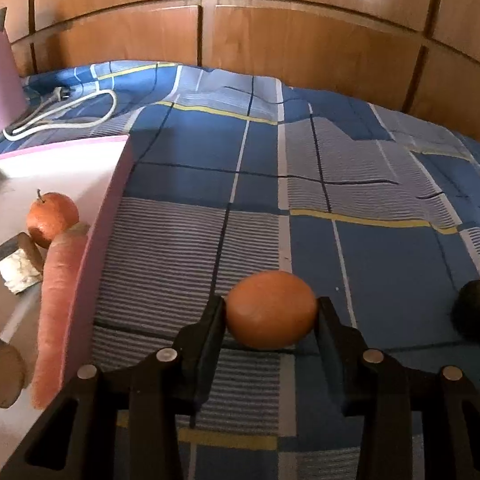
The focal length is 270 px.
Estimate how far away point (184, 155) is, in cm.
24.1
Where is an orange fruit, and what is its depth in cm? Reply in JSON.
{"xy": [270, 309], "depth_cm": 10.1}
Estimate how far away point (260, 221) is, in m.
0.192
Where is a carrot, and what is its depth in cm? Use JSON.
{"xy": [56, 313], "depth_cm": 9.4}
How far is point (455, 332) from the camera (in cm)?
13.7
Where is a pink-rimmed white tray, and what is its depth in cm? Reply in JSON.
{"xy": [107, 206], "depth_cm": 15.0}
